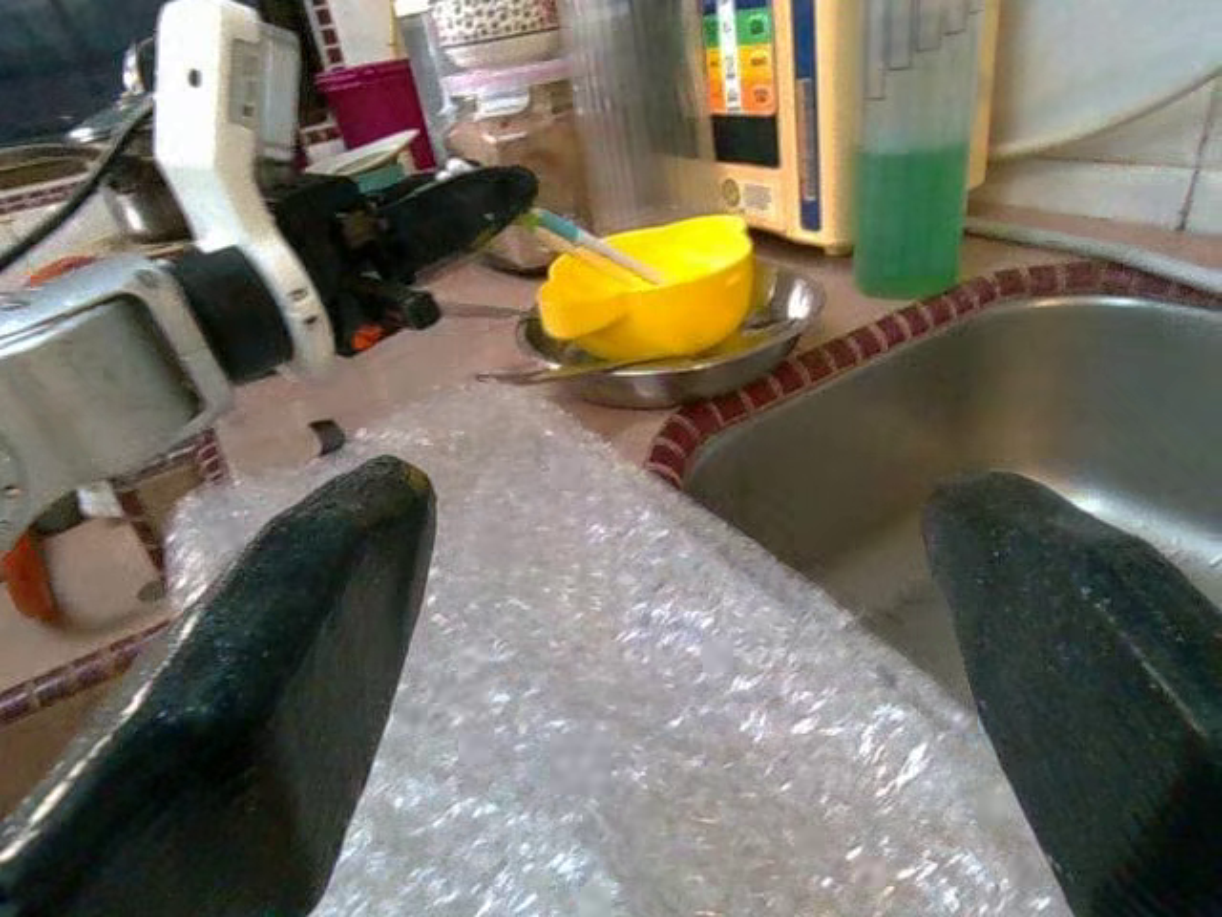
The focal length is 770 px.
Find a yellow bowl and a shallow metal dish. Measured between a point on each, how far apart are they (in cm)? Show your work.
Yellow bowl: at (621, 319), depth ≈ 36.7 cm
Shallow metal dish: at (680, 381), depth ≈ 36.2 cm
Gap across the image ≈ 4.1 cm
Depth gap = 36.7 - 36.2 = 0.5 cm
Total distance = √(gap across the image² + depth gap²) = √(4.1² + 0.5²) = 4.1 cm
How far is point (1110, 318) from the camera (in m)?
0.43
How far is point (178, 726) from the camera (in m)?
0.05
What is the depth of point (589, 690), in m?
0.20
